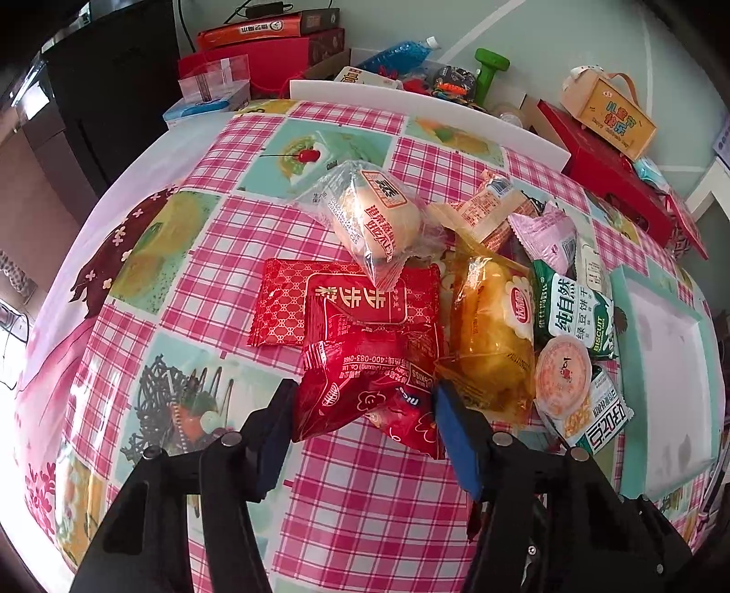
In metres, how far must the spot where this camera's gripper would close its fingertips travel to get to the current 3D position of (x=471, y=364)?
0.06

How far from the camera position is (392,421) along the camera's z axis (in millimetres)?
116

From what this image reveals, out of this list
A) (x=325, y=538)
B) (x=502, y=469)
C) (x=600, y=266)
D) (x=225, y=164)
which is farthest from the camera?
(x=225, y=164)

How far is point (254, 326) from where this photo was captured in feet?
0.53

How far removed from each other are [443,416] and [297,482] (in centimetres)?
8.9

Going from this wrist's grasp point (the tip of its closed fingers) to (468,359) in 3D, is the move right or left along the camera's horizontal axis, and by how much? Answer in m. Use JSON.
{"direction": "right", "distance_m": 0.055}

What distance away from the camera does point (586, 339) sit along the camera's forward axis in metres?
0.13

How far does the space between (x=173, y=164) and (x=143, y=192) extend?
0.158 feet

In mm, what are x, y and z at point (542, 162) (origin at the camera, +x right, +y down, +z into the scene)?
(250, -211, 291)

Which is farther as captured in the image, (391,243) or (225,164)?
(225,164)

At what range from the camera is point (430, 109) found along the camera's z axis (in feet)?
0.93

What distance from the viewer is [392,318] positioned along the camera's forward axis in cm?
16.2

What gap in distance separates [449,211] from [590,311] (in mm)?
122

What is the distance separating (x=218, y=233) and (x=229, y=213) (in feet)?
0.07

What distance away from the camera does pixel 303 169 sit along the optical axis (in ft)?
0.72

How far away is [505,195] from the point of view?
187mm

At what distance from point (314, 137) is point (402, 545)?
336 mm

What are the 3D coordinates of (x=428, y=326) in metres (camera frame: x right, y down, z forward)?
(0.037, 0.007, 0.158)

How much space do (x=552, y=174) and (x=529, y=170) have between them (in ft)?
0.15

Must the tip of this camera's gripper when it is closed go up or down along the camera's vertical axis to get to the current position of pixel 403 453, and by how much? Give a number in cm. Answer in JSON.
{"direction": "down", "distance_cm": 4.2}

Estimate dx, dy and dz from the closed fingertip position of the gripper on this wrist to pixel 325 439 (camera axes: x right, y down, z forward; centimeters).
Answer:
(-2.0, 3.4, 1.1)

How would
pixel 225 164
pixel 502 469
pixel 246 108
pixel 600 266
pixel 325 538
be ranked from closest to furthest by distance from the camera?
pixel 502 469 → pixel 325 538 → pixel 600 266 → pixel 225 164 → pixel 246 108

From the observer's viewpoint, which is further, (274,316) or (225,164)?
(225,164)

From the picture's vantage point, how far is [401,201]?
165 mm

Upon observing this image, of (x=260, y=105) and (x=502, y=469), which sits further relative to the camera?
(x=260, y=105)

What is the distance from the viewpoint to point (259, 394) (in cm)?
14.8

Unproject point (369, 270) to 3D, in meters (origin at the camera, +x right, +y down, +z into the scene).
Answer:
(0.003, -0.024, 0.153)
